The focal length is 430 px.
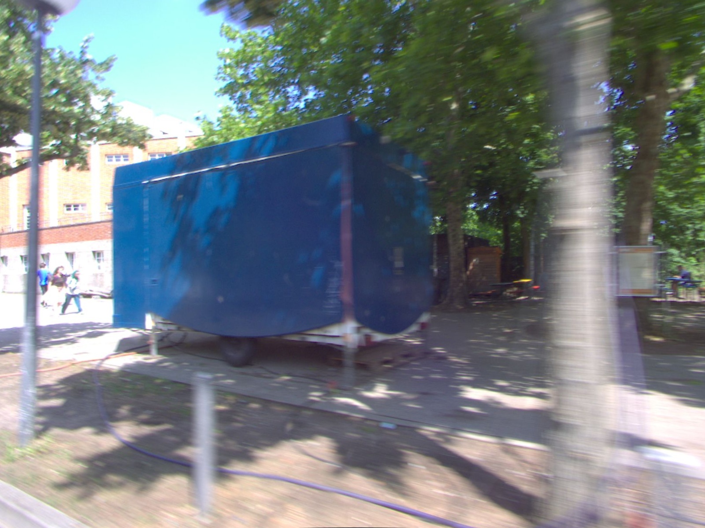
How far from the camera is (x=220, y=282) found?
5.86 metres

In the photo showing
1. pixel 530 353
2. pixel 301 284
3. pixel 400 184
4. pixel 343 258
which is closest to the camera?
pixel 343 258

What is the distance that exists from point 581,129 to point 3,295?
31.3 meters

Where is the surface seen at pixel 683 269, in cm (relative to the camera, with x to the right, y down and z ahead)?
(1321, 19, 1726)

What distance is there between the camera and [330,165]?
4.99 meters

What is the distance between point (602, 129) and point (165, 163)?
6.10 metres

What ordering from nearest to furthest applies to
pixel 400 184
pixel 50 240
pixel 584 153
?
pixel 584 153
pixel 400 184
pixel 50 240

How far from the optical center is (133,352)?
7.29 metres

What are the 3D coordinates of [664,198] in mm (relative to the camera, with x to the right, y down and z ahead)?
(9456, -1907, 13131)

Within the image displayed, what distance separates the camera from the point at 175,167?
639 centimetres

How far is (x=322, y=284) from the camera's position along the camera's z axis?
5.01 m

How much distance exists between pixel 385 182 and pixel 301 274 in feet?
5.23

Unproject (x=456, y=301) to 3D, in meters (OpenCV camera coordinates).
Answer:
(3.63, 1.25, 15.03)

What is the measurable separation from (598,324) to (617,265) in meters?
0.64

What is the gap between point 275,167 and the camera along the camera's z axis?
5.41 metres

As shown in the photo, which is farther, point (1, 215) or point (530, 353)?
point (1, 215)

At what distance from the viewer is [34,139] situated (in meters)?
3.46

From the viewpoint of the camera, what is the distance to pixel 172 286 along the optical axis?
638cm

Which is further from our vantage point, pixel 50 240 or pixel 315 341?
pixel 50 240

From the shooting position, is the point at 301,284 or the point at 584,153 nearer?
the point at 584,153

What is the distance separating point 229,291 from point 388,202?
2.40 m

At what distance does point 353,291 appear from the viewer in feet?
15.9

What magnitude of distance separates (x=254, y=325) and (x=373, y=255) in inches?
69.6
